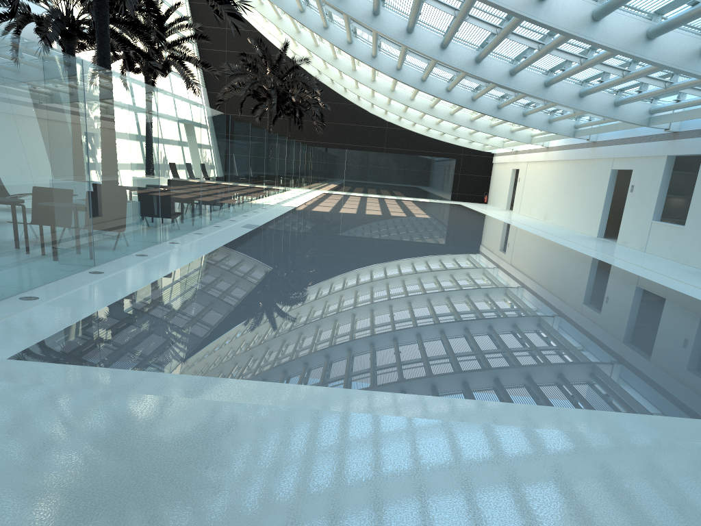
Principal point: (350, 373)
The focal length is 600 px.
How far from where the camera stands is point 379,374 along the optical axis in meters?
5.20

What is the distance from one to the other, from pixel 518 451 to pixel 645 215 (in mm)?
16240

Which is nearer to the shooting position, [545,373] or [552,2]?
[545,373]

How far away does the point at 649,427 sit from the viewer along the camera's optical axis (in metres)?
4.50

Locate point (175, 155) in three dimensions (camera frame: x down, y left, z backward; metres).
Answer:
(-4.23, 3.39, -11.58)

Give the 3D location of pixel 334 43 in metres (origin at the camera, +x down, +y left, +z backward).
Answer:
(-11.52, 0.56, -20.80)

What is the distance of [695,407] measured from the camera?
5.04 m

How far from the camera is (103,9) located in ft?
34.1

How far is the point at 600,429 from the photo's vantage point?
14.3 feet

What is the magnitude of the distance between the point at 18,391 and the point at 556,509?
3559 mm

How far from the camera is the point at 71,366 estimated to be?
4767 mm

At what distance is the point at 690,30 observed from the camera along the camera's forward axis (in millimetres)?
9849

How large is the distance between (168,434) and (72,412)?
0.71 metres

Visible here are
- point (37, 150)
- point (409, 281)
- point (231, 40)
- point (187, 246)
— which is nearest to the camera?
point (37, 150)

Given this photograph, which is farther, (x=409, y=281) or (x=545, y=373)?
(x=409, y=281)

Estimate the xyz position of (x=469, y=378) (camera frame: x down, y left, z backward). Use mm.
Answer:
(38, -1059, -5290)

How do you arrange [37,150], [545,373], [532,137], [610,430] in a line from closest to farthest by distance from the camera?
1. [610,430]
2. [545,373]
3. [37,150]
4. [532,137]

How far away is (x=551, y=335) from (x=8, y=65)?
6520 mm

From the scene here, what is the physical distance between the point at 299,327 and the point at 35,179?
11.5 ft

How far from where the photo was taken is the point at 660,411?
4.87 meters

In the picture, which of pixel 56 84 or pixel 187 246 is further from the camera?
pixel 187 246

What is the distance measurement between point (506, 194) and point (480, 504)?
114 ft

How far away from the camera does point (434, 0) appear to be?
40.9ft
